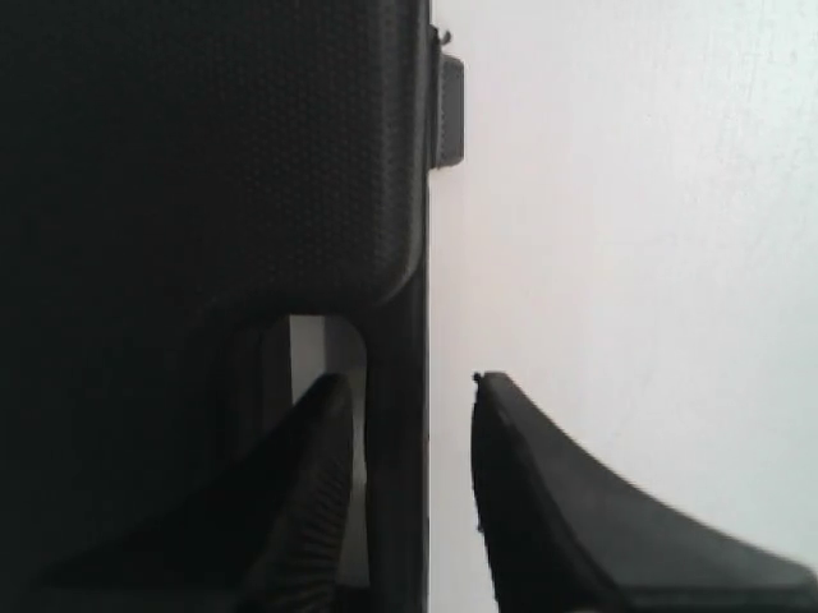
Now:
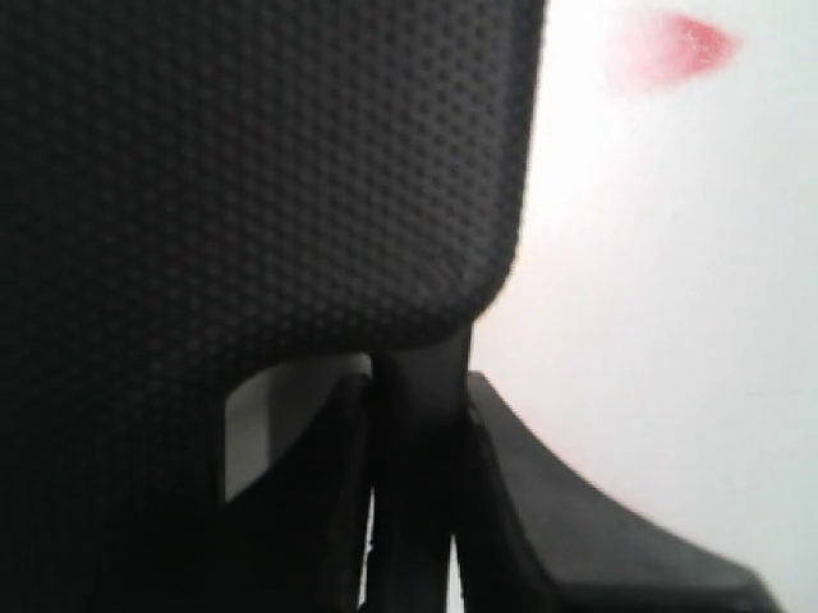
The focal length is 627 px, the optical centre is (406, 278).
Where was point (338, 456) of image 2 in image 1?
on the gripper
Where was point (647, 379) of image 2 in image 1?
out of view
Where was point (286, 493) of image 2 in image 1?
on the gripper
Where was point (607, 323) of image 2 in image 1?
out of view
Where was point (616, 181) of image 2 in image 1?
out of view
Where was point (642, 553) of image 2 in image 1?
on the gripper
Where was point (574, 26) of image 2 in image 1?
out of view
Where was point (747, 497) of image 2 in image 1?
out of view
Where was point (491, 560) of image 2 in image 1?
on the gripper
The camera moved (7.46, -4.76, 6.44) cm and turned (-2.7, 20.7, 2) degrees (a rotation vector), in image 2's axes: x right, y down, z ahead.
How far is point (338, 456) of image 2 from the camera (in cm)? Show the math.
Same point in image 1: it moves with the camera, so can't triangulate
Depth ≈ 8.5 cm
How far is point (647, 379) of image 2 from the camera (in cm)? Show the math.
Same point in image 1: out of view, so can't triangulate
Depth ≈ 15.4 cm
